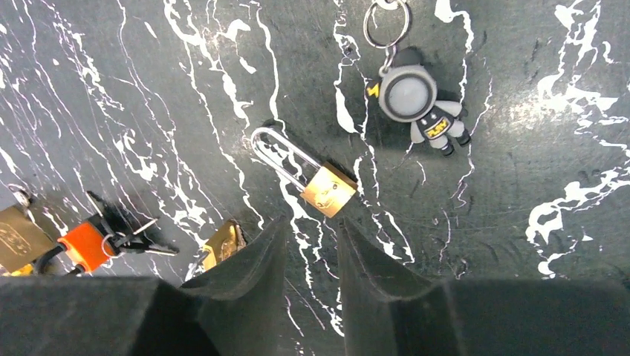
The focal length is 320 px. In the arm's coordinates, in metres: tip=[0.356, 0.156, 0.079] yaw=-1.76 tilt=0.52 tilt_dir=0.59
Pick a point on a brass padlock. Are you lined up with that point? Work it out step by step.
Brass padlock: at (328, 190)
Spot straight below the gripper: (337, 165)
Gap right in the image ≈ -0.003 m
Gap up in the image ≈ -0.015 m
Image right, in the arm's axes = (cos(yaw), sin(yaw)) = (cos(-1.76), sin(-1.76)) = (-0.188, -0.982)
Image up, in the arm's axes = (-sin(yaw), cos(yaw)) = (0.982, -0.188)
Move = gap right · image right + gap up · image up = -0.003 · (-0.188, -0.982) + (-0.015) · (0.982, -0.188) = (-0.014, 0.006) m
New position = tip + move = (0.356, 0.156) + (-0.014, 0.006) = (0.342, 0.162) m
Length of the move = √((-0.014)² + 0.006²) = 0.015 m
Lined up (within 0.02 m)? 0.015 < 0.02, so yes
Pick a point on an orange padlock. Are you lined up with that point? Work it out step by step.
Orange padlock: at (89, 242)
Spot straight below the gripper: (337, 165)
Gap right in the image ≈ -0.234 m
Gap up in the image ≈ -0.112 m
Image right, in the arm's axes = (cos(yaw), sin(yaw)) = (cos(-1.76), sin(-1.76)) = (-0.188, -0.982)
Image up, in the arm's axes = (-sin(yaw), cos(yaw)) = (0.982, -0.188)
Move = gap right · image right + gap up · image up = -0.234 · (-0.188, -0.982) + (-0.112) · (0.982, -0.188) = (-0.066, 0.251) m
New position = tip + move = (0.356, 0.156) + (-0.066, 0.251) = (0.290, 0.407) m
Length of the move = √((-0.066)² + 0.251²) = 0.260 m
Lined up (within 0.02 m)? 0.260 ≥ 0.02, so no
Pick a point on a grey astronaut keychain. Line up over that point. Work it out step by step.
Grey astronaut keychain: at (420, 100)
Spot straight below the gripper: (337, 165)
Gap right in the image ≈ 0.043 m
Gap up in the image ≈ 0.047 m
Image right, in the arm's axes = (cos(yaw), sin(yaw)) = (cos(-1.76), sin(-1.76)) = (-0.188, -0.982)
Image up, in the arm's axes = (-sin(yaw), cos(yaw)) = (0.982, -0.188)
Move = gap right · image right + gap up · image up = 0.043 · (-0.188, -0.982) + 0.047 · (0.982, -0.188) = (0.038, -0.051) m
New position = tip + move = (0.356, 0.156) + (0.038, -0.051) = (0.394, 0.105) m
Length of the move = √(0.038² + (-0.051)²) = 0.064 m
Lined up before moving (within 0.02 m)? 0.064 ≥ 0.02, so no
